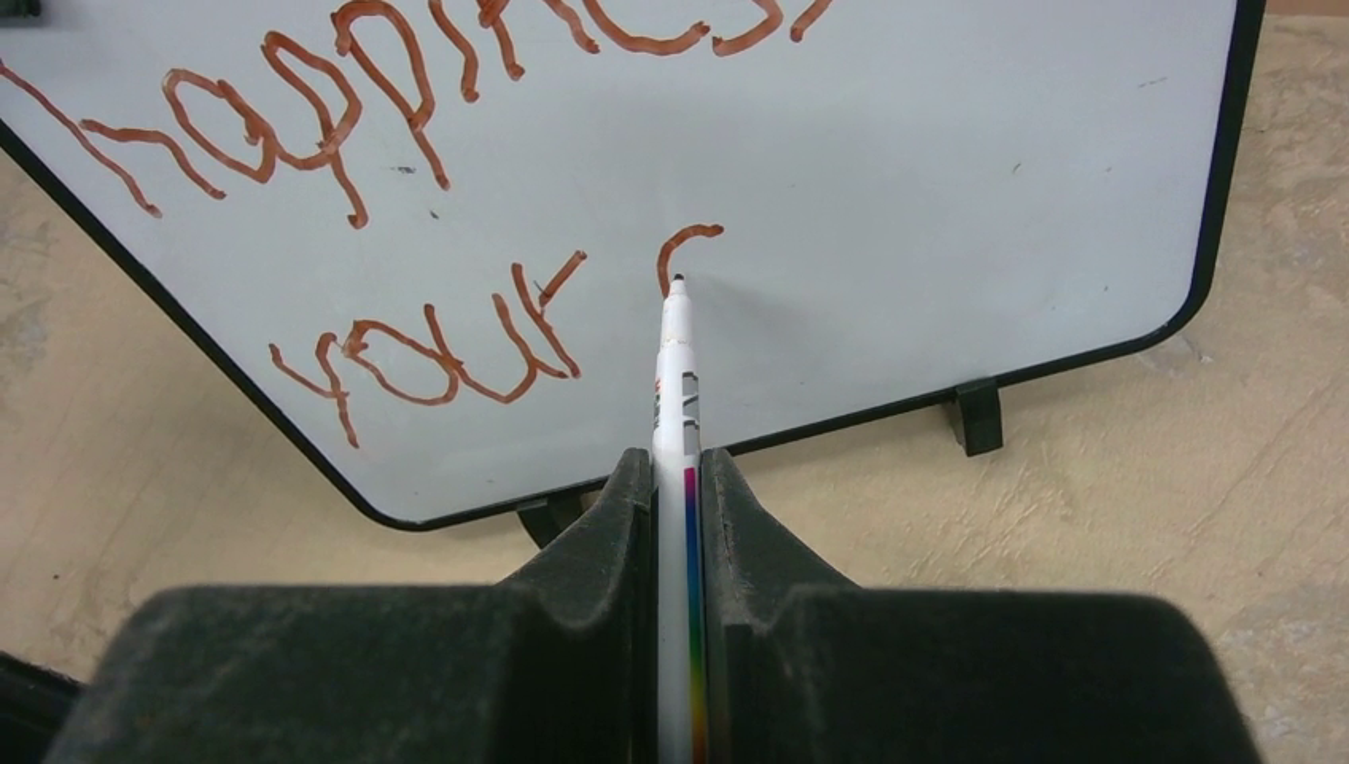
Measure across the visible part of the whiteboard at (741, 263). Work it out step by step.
Actual size ≈ 31.3 cm
Edges: (121, 263), (1211, 263)
Apparent size = 1211 - 121 = 1090 px
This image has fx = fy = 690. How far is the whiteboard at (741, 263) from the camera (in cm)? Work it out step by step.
Depth = focal length × actual size / apparent size = 690 × 31.3 / 1090 = 19.8 cm
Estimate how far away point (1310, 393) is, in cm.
23.6
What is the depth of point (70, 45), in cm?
15.7
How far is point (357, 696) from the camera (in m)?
0.031
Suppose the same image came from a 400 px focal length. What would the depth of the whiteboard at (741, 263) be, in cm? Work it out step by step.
Depth = focal length × actual size / apparent size = 400 × 31.3 / 1090 = 11.5 cm
